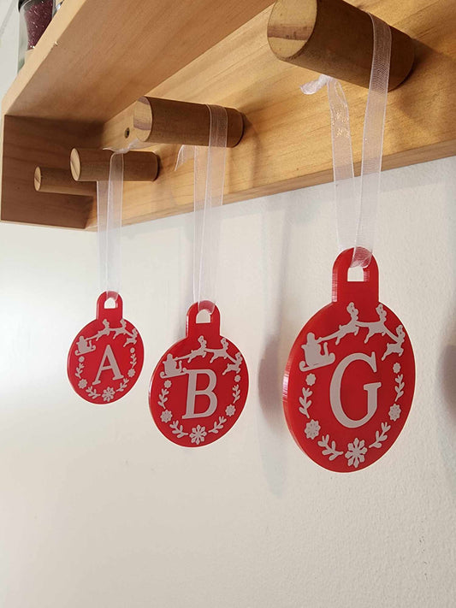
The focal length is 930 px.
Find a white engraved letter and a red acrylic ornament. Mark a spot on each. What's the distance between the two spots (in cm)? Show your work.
White engraved letter: pixel (366, 387), depth ≈ 38.5 cm
Red acrylic ornament: pixel (350, 375), depth ≈ 38.4 cm
Offset in the image plane ≈ 0.8 cm
Depth offset = 38.5 - 38.4 = 0.1 cm
Straight-line distance = sqrt(offset in the image plane^2 + depth offset^2) = sqrt(0.8^2 + 0.1^2) = 0.8 cm
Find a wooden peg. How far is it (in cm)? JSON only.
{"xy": [180, 122], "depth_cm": 46.6}
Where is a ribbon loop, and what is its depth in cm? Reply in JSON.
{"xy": [371, 155], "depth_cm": 38.3}
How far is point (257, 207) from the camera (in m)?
0.566
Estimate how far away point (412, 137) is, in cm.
39.1
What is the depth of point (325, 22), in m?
0.341
